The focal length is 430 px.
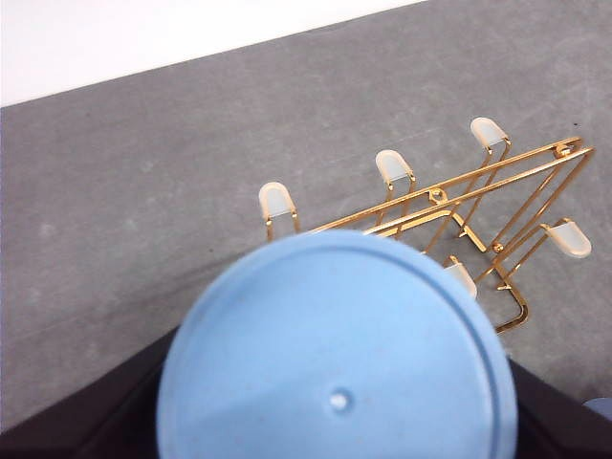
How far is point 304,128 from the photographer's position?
513 millimetres

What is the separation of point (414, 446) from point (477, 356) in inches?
0.74

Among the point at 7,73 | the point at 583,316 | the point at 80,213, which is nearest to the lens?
the point at 583,316

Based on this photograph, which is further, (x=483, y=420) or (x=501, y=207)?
(x=501, y=207)

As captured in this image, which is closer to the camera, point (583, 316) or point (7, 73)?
point (583, 316)

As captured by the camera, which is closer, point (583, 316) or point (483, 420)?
point (483, 420)

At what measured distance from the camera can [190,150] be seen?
492mm

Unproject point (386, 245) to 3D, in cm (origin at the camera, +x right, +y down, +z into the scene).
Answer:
(1.2, 0.3, 7.9)

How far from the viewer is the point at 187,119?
0.52 meters

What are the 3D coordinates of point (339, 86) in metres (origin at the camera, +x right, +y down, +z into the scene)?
(0.027, -0.181, 0.552)

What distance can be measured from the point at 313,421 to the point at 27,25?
1.809ft

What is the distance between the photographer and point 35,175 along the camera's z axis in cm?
46.8

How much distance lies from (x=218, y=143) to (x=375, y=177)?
18.3cm

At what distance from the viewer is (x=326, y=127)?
0.51m

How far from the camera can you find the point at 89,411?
0.08m

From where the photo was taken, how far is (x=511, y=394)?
0.08 m

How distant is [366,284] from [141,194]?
0.43 m

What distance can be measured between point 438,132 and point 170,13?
1.126 ft

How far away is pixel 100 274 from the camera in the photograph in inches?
16.11

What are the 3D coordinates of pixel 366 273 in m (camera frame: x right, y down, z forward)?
(0.009, 0.008, 0.078)

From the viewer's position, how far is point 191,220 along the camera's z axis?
44.3 centimetres

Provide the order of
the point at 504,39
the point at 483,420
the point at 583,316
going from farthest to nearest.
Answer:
the point at 504,39 → the point at 583,316 → the point at 483,420

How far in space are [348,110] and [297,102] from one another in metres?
0.06
